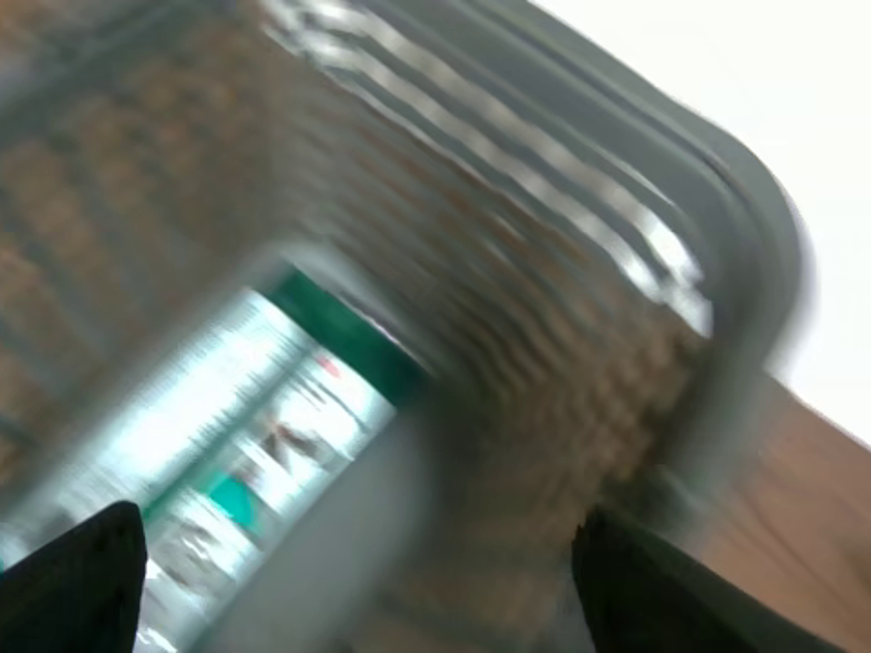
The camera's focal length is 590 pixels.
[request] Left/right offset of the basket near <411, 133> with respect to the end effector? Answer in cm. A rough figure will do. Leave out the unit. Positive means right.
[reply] +3
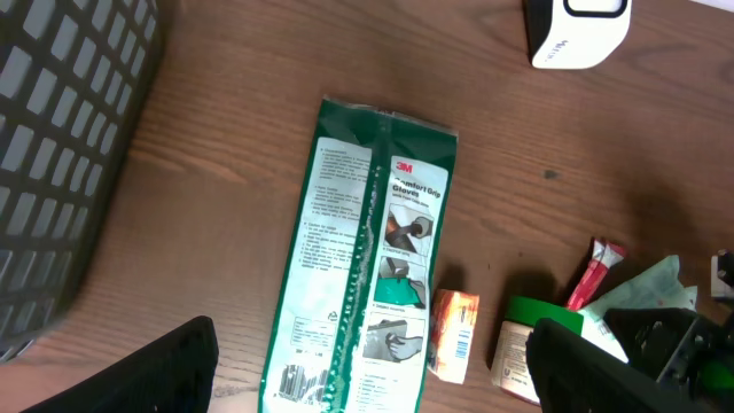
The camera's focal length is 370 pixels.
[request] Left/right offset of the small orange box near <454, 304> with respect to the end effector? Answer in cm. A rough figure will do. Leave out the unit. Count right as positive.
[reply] +7
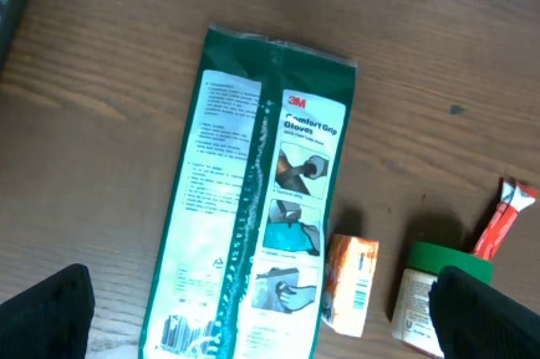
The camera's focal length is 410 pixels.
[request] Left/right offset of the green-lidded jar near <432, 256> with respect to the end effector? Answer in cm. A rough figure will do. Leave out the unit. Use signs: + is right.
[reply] +15
